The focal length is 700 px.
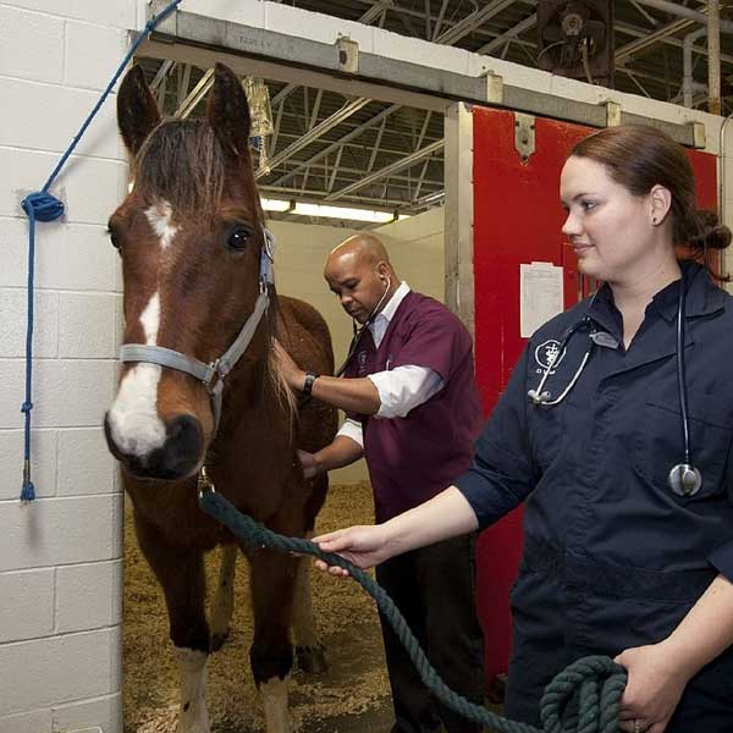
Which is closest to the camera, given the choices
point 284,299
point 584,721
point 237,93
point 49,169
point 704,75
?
point 584,721

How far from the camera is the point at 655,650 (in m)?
0.89

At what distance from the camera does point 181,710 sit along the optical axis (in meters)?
2.05

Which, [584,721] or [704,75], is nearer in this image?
[584,721]

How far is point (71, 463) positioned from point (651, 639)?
1502 millimetres

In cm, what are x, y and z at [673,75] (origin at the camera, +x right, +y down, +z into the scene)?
(249, -236, 565)

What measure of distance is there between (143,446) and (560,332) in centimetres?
71

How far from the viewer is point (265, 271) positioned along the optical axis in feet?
4.89

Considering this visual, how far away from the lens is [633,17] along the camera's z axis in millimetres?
4613

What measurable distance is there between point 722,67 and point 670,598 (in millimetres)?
5969

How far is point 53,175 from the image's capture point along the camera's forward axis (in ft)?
5.91

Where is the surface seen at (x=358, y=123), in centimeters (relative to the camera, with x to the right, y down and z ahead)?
(-7, -228, 655)

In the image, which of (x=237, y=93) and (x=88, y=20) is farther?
(x=88, y=20)

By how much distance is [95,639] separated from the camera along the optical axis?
1.90 meters

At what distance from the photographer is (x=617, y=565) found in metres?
0.99

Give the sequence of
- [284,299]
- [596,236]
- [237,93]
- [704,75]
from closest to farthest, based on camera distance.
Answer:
[596,236] → [237,93] → [284,299] → [704,75]

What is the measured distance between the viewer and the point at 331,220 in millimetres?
10000

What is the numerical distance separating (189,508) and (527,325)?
4.60 ft

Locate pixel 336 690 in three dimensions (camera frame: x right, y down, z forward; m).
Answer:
(-0.11, 1.16, 2.49)

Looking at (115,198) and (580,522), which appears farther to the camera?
(115,198)

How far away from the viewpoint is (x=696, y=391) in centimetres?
96

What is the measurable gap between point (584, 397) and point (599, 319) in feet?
0.44

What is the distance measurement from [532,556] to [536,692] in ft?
0.72
